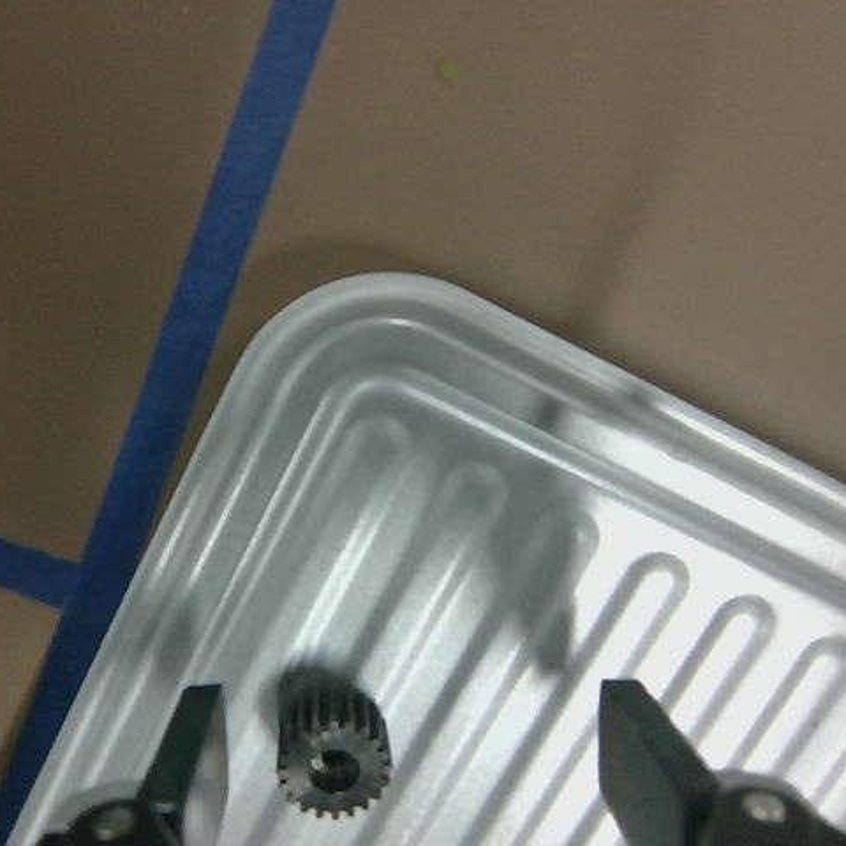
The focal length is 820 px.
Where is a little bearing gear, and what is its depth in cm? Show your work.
Position in the image: (335, 756)
Endpoints: (280, 748), (391, 753)
Apparent size = sqrt((391 - 280)^2 + (753 - 748)^2) = 111 px
Actual size: about 2.0 cm
Distance = focal length * actual size / apparent size = 820 * 2.0 / 111 = 14.8 cm
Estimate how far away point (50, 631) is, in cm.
15.7
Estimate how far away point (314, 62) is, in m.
0.14
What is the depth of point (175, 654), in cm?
15.6
